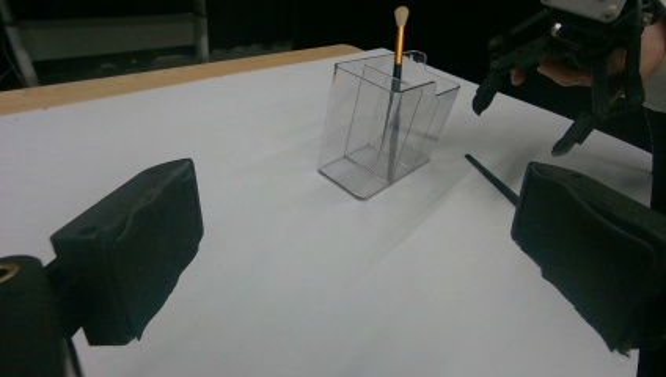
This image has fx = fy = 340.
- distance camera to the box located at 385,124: 257 mm
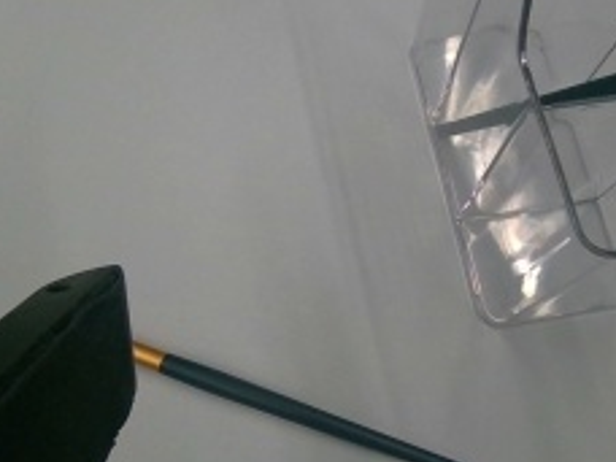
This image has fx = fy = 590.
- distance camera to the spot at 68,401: 67 mm
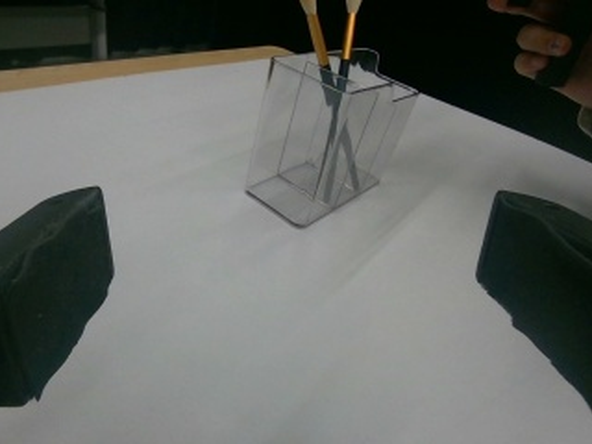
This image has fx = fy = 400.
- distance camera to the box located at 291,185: 281 mm
